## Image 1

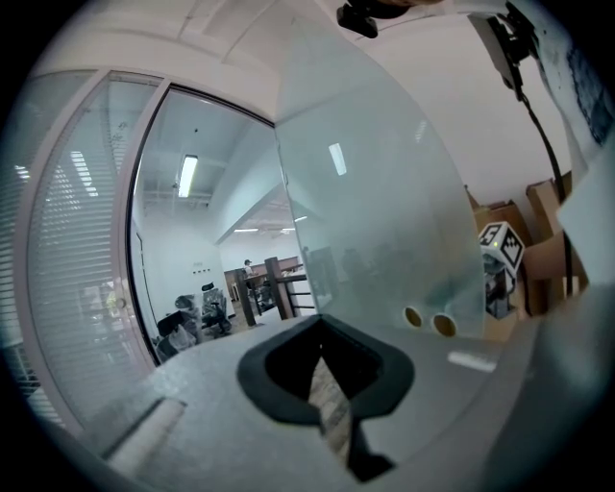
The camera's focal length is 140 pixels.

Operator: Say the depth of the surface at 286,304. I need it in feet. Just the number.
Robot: 6
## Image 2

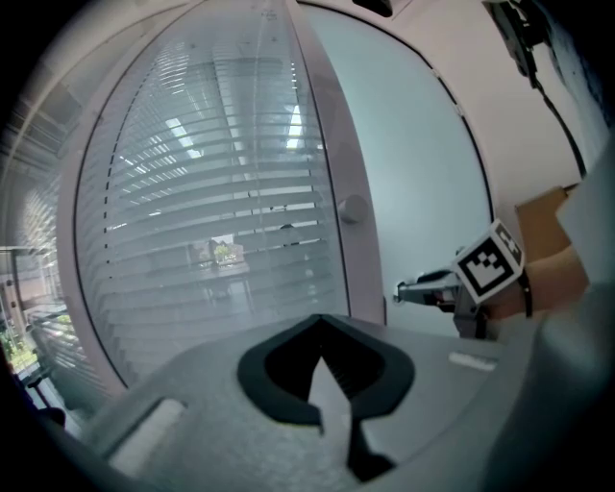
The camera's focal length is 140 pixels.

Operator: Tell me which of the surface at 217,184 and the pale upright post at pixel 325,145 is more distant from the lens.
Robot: pale upright post at pixel 325,145
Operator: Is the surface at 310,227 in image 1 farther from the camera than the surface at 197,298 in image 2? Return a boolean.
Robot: true
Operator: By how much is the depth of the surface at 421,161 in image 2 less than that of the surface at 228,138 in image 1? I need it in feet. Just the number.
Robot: 6
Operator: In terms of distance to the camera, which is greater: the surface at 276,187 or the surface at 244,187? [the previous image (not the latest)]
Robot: surface at 244,187
